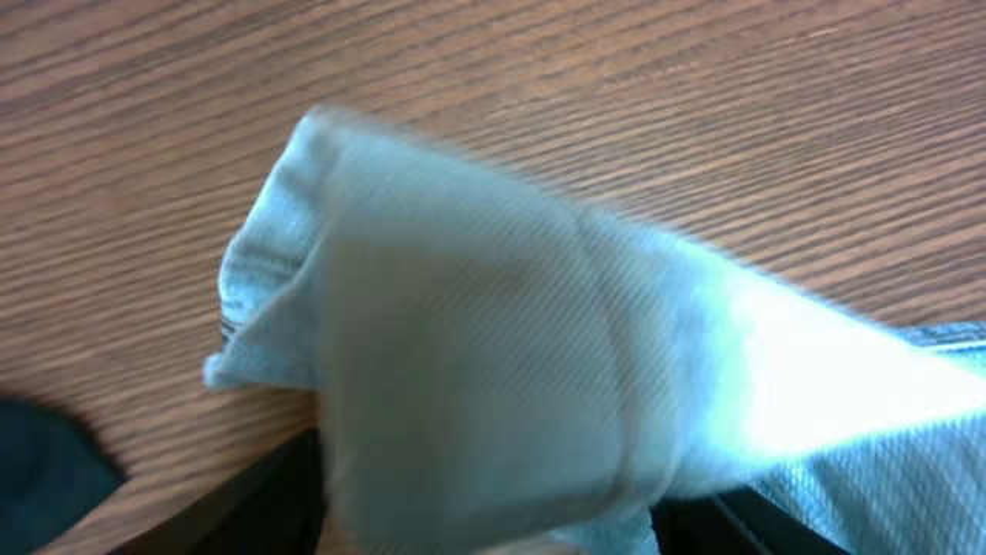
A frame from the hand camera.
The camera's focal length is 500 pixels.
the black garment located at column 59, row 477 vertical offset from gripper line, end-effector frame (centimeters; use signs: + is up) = -2.9
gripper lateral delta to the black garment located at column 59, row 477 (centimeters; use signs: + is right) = -11.0
